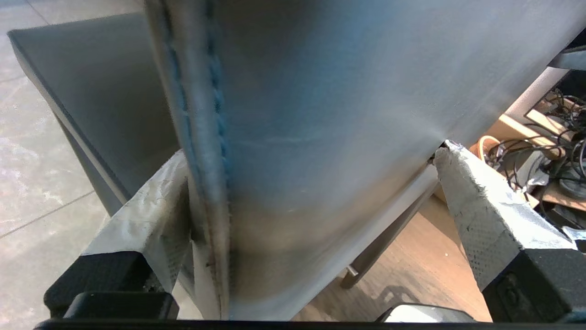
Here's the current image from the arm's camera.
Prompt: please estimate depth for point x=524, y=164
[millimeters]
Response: Approx. 887 millimeters

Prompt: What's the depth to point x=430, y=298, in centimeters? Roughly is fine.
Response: Approx. 83 centimeters

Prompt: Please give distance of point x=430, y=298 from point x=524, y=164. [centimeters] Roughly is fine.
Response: Approx. 50 centimeters

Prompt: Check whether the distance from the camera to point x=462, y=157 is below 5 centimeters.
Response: No

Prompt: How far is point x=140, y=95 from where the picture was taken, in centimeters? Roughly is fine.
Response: Approx. 30 centimeters

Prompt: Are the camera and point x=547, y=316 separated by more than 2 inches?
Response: Yes

